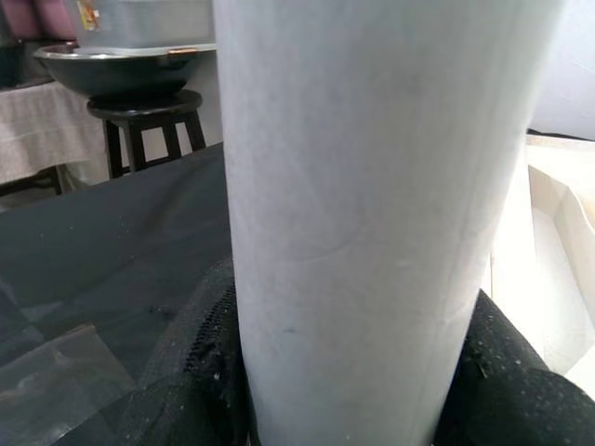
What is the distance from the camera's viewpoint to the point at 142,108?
2.876ft

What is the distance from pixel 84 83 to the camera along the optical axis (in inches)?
31.09

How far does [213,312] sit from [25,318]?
9.35 inches

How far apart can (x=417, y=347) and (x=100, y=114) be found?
956mm

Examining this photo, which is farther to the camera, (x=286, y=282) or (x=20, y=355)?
(x=20, y=355)

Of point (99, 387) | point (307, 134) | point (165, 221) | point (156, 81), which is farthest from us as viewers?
point (156, 81)

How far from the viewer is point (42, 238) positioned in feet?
1.037

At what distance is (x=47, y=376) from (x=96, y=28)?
33.90 inches

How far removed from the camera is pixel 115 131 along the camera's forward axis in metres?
1.016

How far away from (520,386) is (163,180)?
0.409 meters

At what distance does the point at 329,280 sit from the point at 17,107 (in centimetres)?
108.9

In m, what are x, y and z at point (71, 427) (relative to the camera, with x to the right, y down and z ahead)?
(-0.107, 0.099, 0.178)

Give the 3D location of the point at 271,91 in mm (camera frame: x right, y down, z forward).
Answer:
(-3, -16, 46)

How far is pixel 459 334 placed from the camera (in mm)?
57

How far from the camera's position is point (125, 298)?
254mm

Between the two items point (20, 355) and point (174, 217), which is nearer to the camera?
point (20, 355)

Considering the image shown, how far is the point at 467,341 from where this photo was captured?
6.2 cm

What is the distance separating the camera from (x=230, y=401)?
2.32 inches

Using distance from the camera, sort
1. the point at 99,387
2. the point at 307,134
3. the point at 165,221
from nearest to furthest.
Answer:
the point at 307,134 → the point at 99,387 → the point at 165,221

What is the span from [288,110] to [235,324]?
0.038 metres

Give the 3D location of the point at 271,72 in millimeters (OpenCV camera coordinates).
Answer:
(-3, -18, 45)

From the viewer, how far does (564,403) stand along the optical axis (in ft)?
0.177

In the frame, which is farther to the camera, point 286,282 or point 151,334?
point 151,334
